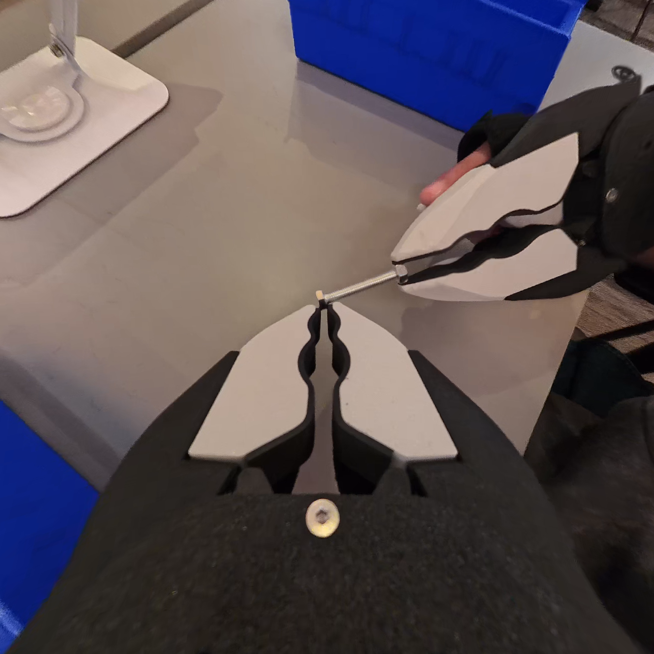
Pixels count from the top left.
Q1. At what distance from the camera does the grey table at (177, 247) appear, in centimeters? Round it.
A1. roughly 26 centimeters

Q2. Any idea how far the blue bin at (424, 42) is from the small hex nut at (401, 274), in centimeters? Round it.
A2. roughly 29 centimeters

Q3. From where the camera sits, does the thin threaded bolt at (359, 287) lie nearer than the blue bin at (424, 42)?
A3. yes

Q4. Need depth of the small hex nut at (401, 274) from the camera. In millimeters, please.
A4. roughly 136 millimeters

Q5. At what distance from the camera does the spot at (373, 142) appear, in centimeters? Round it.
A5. roughly 31 centimeters

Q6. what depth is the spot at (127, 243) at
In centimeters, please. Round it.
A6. roughly 26 centimeters

